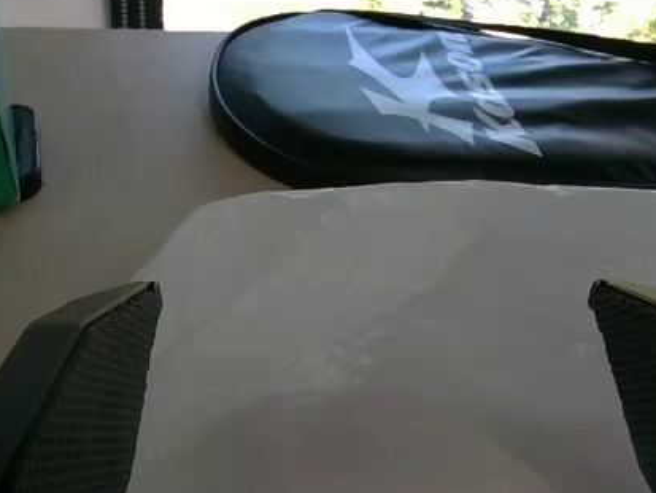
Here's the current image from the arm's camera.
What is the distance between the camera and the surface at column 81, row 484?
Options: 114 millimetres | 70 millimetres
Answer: 70 millimetres
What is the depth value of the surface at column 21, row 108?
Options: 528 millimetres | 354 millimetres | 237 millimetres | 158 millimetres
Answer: 354 millimetres
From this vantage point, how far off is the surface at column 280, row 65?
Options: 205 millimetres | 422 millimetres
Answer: 422 millimetres
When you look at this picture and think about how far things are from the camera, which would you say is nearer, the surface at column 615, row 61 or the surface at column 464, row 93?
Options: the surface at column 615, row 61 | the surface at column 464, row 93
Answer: the surface at column 464, row 93
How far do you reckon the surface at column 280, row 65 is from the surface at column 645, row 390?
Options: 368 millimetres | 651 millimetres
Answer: 368 millimetres
